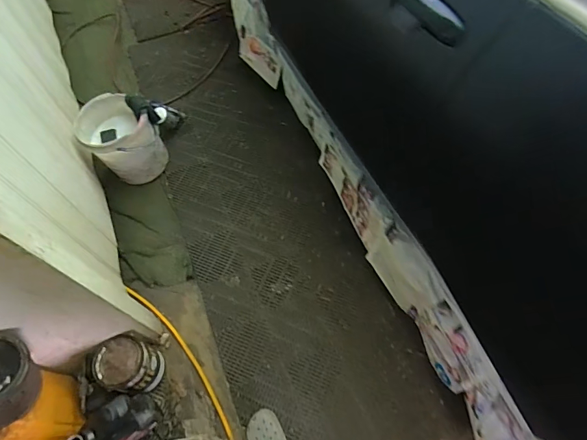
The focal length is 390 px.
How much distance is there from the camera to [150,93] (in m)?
2.030

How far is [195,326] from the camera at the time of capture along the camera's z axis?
1.480 meters

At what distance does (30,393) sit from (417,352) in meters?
1.173

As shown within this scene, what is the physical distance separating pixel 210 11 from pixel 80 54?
76.9 cm

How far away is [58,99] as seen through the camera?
1.597 meters

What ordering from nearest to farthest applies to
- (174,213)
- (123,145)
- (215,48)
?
(123,145)
(174,213)
(215,48)

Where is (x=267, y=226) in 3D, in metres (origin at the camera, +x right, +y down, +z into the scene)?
(-0.113, 0.029, 1.660)

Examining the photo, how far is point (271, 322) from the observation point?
4.788ft

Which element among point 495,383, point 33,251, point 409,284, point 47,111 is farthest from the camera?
point 47,111

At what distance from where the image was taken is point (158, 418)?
1.301 meters

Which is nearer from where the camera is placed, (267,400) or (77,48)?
(267,400)

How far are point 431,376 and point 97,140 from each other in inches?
64.05

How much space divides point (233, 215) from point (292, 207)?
0.262m

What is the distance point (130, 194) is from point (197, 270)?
49.2 centimetres

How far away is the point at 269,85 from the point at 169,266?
40.92 inches

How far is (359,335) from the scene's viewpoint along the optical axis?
1.411 m

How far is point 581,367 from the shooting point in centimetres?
74.4

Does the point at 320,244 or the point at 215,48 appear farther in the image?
the point at 215,48

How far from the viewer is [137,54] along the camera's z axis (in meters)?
2.150

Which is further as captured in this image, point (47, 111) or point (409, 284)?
point (47, 111)

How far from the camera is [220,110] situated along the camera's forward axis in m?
1.962

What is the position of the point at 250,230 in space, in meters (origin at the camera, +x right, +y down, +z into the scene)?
(-0.182, 0.043, 1.652)

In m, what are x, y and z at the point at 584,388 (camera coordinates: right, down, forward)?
(0.558, 0.323, 0.741)
